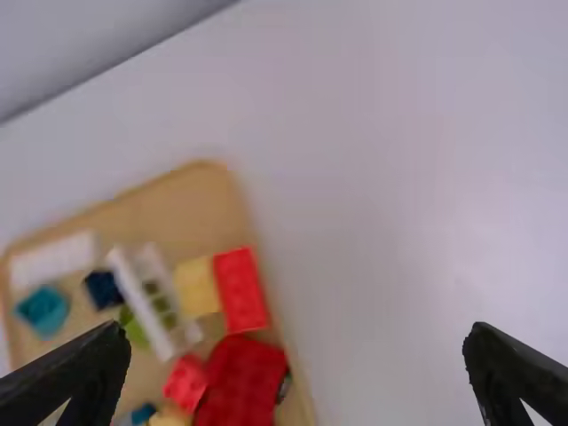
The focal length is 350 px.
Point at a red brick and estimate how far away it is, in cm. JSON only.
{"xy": [240, 287], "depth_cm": 27.2}
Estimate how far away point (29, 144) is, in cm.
35.6
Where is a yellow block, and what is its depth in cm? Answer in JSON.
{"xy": [197, 286], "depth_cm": 27.5}
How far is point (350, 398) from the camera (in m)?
0.260
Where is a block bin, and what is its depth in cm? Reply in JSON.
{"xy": [200, 209], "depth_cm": 30.1}
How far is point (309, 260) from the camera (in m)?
0.275
